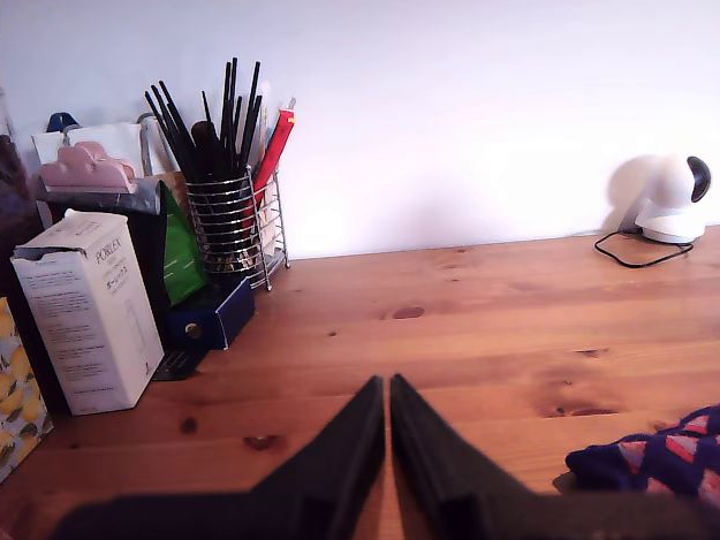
The spot at (x=671, y=303) or the spot at (x=182, y=104): which one is farther away from the camera? Reply in plain English.
The spot at (x=182, y=104), I'd say.
The spot at (x=356, y=325) or the spot at (x=57, y=329): which one is farther away from the camera? Reply in plain English.
The spot at (x=356, y=325), I'd say.
The spot at (x=219, y=352) or the spot at (x=95, y=341): which one is farther away from the camera? Reply in plain English.
The spot at (x=219, y=352), I'd say.
What depth does the camera see the spot at (x=651, y=23) at? Report lengths in cm. Reply in plain English.
Depth: 67.7 centimeters.
If you stretched a string from the spot at (x=219, y=352) straight to the spot at (x=356, y=325), how long would it be? Report lengths in cm. Reply in plain English.
About 15.1 centimeters, straight-line.
